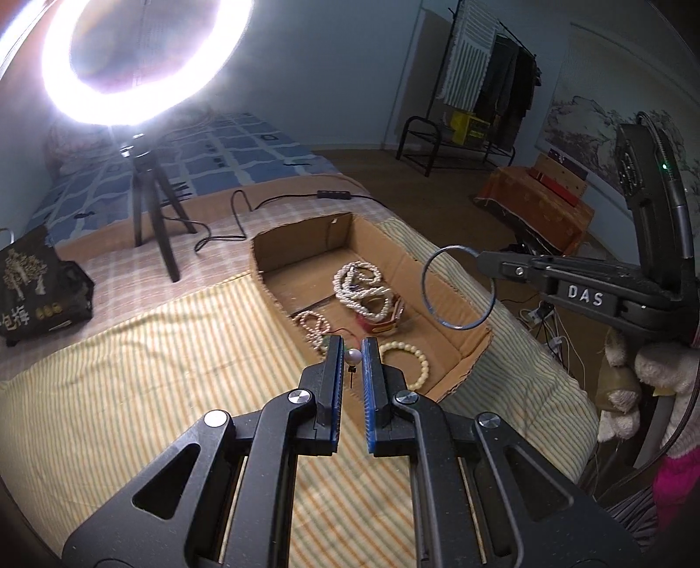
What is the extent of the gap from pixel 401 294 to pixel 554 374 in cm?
27.7

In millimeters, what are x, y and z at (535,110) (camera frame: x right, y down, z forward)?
(2129, -1908, 2121)

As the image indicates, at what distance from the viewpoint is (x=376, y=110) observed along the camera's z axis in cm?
178.7

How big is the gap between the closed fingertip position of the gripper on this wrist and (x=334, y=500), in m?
0.164

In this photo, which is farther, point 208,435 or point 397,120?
point 397,120

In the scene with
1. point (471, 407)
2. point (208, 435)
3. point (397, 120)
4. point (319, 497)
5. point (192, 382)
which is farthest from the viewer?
point (397, 120)

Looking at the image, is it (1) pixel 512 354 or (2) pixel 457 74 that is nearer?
(1) pixel 512 354

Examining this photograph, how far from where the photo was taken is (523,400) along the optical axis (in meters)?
0.263

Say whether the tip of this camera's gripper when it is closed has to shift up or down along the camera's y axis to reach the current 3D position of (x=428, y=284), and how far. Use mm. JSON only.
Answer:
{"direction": "up", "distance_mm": 24}

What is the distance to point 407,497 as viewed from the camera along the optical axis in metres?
0.179

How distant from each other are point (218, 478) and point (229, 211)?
0.472 m

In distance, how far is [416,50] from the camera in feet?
4.938

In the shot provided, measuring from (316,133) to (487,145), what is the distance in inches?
76.46

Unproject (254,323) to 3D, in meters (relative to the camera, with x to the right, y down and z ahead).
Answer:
(-0.110, 0.054, 0.291)

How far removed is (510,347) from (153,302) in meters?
0.490

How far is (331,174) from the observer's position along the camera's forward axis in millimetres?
654

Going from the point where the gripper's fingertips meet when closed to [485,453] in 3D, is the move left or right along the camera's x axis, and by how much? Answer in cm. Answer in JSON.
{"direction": "right", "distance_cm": 3.5}

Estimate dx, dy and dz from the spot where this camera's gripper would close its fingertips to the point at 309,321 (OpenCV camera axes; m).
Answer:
(-0.047, 0.018, 0.173)

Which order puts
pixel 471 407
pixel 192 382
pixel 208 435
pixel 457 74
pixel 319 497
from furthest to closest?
1. pixel 457 74
2. pixel 471 407
3. pixel 192 382
4. pixel 319 497
5. pixel 208 435

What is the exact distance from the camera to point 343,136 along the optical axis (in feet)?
5.986

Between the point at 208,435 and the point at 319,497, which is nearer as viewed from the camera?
the point at 208,435

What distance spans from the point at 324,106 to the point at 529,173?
58.02 inches

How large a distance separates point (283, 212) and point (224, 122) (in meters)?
0.950

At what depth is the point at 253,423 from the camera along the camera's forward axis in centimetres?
7.1

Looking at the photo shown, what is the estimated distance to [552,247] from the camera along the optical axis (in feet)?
4.043

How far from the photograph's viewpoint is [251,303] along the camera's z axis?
311mm

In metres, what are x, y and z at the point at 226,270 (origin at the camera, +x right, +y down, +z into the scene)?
(-0.170, -0.007, 0.344)
